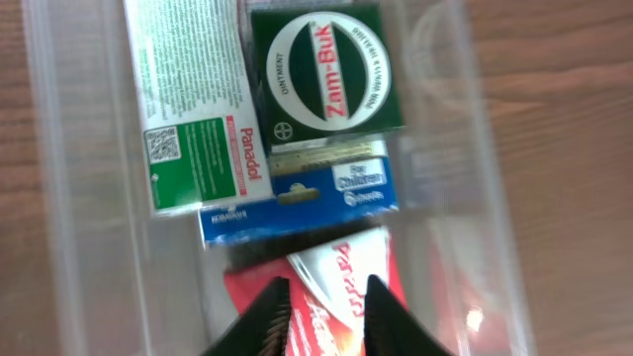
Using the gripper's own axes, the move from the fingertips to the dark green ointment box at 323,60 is 0.1 inches to the right, 2.2 inches up and 3.0 inches forward.
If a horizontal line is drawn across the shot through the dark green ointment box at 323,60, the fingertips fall below it.
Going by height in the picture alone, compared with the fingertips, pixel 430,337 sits lower.
